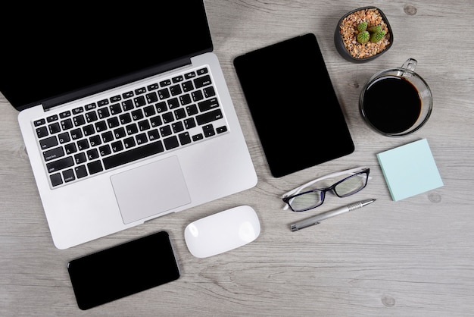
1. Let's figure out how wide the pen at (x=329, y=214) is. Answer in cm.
0.9 centimeters.
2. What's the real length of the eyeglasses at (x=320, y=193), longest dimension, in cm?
14.3 centimeters.
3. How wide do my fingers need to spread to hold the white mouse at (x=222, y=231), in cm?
5.7 centimeters.
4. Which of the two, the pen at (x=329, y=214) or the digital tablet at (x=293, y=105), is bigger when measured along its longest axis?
The digital tablet.
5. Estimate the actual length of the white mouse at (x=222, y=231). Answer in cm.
11.2 centimeters.
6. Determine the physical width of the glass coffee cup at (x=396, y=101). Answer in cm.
10.3 centimeters.
